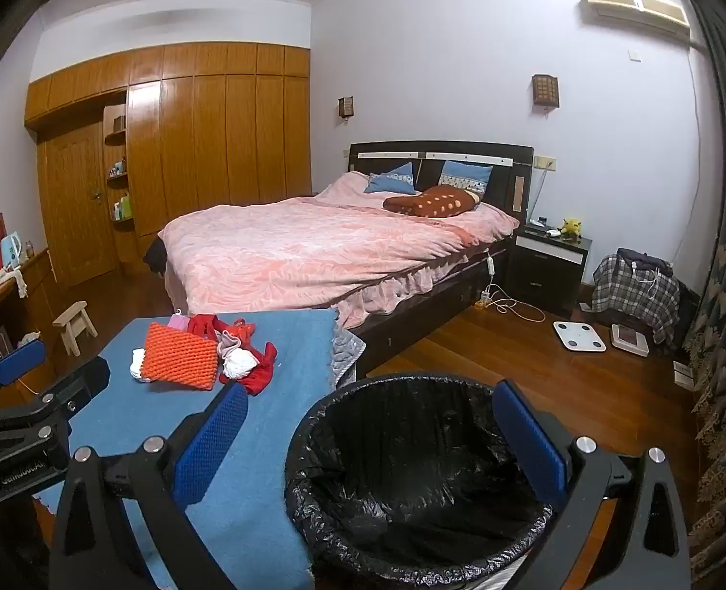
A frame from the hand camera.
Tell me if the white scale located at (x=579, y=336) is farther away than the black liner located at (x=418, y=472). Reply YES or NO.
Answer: YES
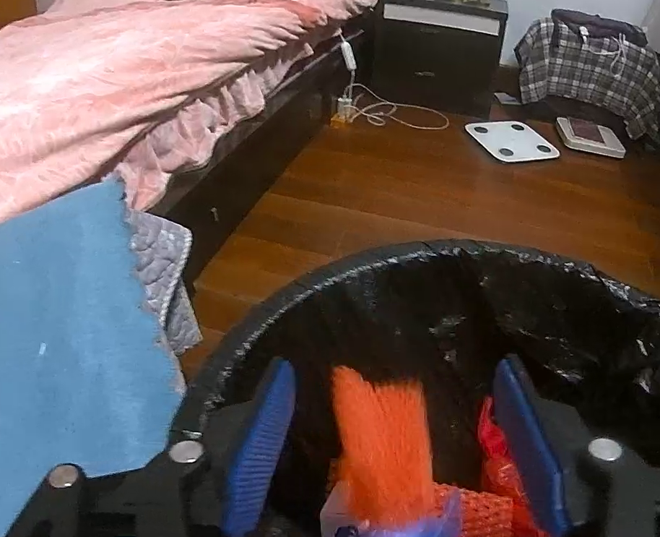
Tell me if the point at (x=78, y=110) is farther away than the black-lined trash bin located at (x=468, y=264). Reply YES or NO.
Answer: YES
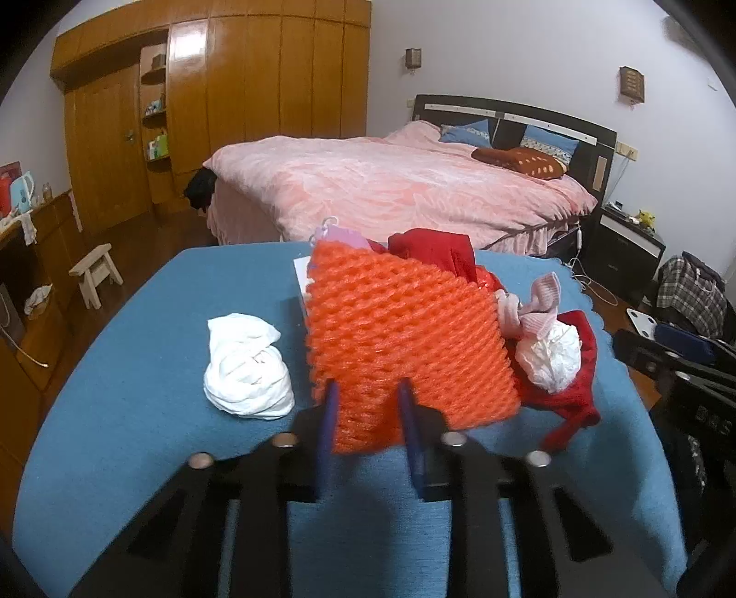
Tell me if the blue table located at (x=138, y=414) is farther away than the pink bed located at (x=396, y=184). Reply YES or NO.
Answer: NO
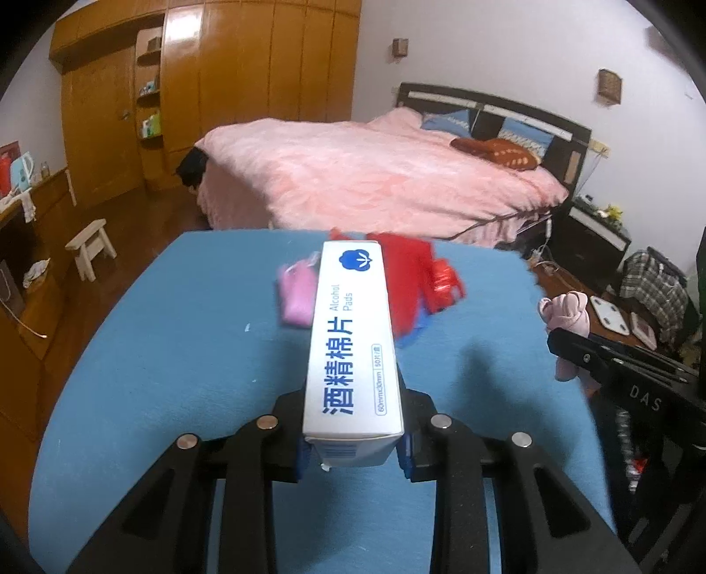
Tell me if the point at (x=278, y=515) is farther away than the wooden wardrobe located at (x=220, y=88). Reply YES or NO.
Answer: NO
